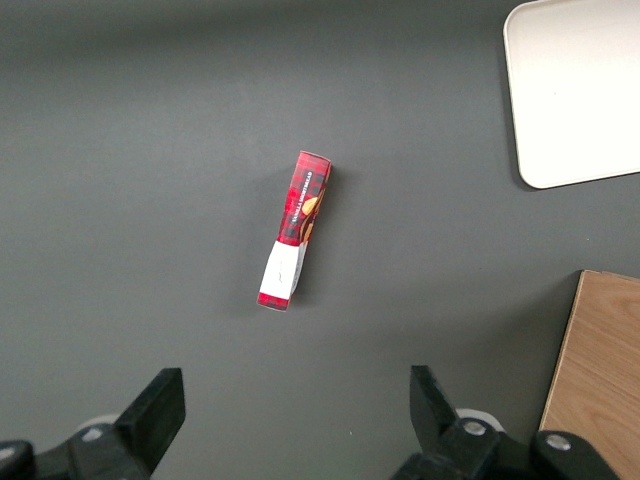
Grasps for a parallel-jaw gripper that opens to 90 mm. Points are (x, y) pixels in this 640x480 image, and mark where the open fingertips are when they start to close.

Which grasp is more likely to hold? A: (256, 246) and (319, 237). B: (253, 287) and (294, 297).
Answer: A

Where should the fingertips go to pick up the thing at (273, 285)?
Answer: [[274, 226], [310, 237]]

